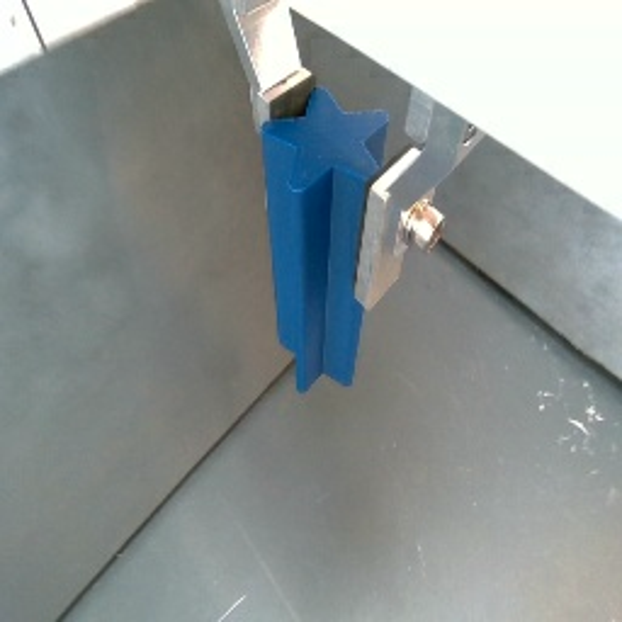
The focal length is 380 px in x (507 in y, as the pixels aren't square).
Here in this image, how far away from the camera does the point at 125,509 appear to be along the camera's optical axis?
9.45 inches

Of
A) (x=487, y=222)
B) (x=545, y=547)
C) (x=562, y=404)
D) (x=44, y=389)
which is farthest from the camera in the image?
(x=487, y=222)

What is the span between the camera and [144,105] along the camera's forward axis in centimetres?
23.7

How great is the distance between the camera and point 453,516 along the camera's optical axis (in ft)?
0.816

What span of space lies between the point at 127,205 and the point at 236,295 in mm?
82

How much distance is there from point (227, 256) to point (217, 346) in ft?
0.156

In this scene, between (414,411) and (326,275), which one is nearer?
(326,275)

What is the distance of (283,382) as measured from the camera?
0.297 meters

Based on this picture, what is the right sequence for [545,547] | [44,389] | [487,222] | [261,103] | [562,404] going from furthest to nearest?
[487,222] > [562,404] > [545,547] > [44,389] > [261,103]

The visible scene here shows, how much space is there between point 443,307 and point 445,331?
19 mm

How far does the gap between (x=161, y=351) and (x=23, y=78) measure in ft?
0.446

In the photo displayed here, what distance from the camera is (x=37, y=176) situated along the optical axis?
210mm

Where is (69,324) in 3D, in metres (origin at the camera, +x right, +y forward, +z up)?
(-0.137, 0.221, -0.005)

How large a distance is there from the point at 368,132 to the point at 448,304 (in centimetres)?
22.8

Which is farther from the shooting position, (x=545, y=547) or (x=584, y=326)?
(x=584, y=326)

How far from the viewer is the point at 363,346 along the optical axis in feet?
1.015

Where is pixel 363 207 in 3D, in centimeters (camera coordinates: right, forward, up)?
(1.8, 11.4, 2.4)

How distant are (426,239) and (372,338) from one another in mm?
209

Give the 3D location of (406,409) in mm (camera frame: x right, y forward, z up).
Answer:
(77, 284, -54)

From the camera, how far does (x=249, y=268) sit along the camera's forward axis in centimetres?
27.5

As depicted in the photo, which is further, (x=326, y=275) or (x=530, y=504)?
(x=530, y=504)

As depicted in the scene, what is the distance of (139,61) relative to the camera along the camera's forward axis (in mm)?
235

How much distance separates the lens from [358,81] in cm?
30.3
